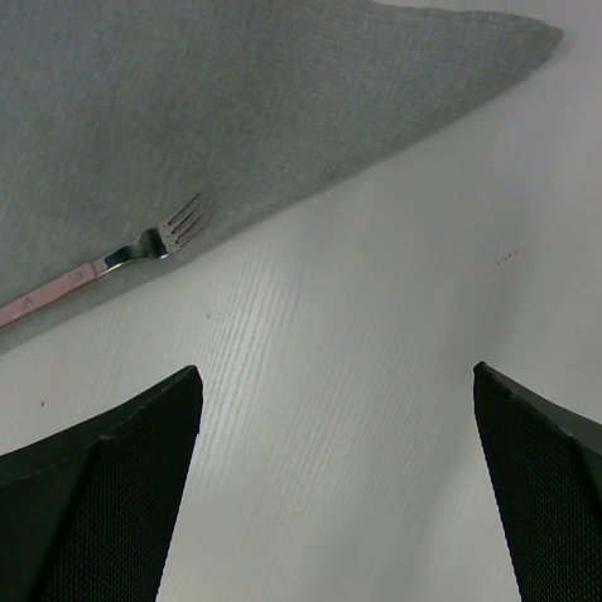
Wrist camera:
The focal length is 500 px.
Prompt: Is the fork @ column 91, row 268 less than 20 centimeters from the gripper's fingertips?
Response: no

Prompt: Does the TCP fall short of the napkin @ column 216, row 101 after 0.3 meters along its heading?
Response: no

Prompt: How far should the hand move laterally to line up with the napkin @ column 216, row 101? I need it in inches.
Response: 3.2 inches to the left

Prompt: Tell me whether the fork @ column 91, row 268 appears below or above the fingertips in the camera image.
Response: above

